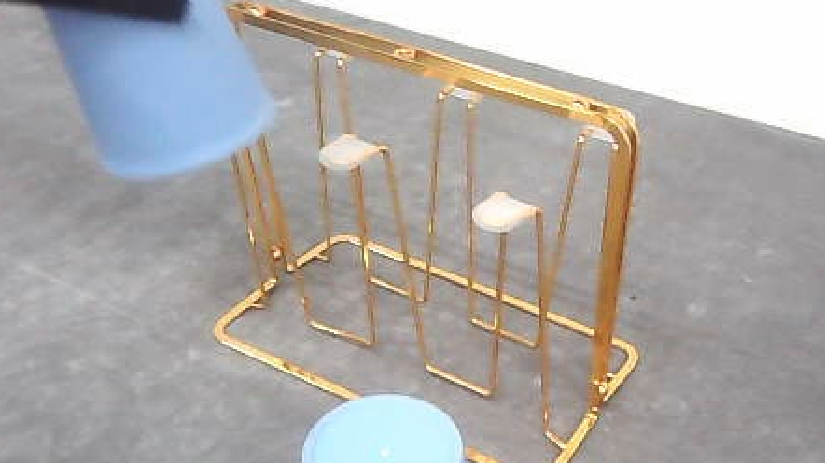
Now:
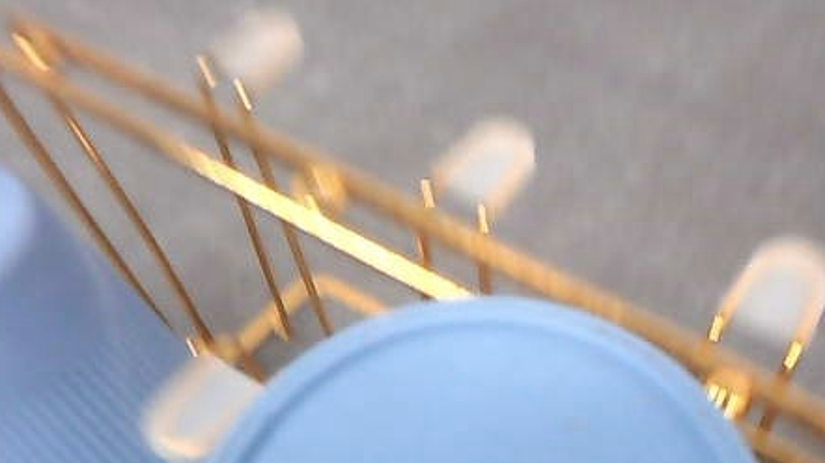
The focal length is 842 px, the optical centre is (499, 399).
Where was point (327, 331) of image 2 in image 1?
[354, 256]
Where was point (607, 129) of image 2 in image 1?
[528, 173]
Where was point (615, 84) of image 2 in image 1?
[532, 153]
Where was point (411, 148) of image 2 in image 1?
[403, 178]
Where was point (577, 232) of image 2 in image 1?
hidden
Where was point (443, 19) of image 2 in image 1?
[421, 120]
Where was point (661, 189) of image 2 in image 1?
[562, 201]
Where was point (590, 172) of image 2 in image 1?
[518, 192]
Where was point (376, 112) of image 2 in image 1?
[379, 161]
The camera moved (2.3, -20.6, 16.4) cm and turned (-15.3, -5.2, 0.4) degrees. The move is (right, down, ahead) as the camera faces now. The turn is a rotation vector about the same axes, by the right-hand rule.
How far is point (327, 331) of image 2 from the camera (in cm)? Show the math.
In image 1: (354, 256)
Lens distortion: small
With the camera's turn undone = (354, 256) rotated by (15.3, 5.2, -0.4) degrees = (421, 12)
Shift in y = 12 - 331 = -319 px
Pixels from centre = 12 - 399 = -387 px
Depth = (focal length * move down - pixels from centre * move ahead) / shift = (842 * (-20.6) - (-387) * 16.4) / (-319) = (-17345.2 - (-6346.8)) / (-319) = -10998.4 / (-319) = 34.5 cm
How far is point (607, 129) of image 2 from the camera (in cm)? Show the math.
In image 1: (528, 173)
Lens distortion: small
With the camera's turn undone = (528, 173) rotated by (15.3, 5.2, -0.4) degrees = (611, -97)
Shift in y = -97 - 129 = -226 px
Pixels from centre = -97 - 399 = -496 px
Depth = (focal length * move down - pixels from centre * move ahead) / shift = (842 * (-20.6) - (-496) * 16.4) / (-226) = (-17345.2 - (-8134.4)) / (-226) = -9210.8 / (-226) = 40.8 cm
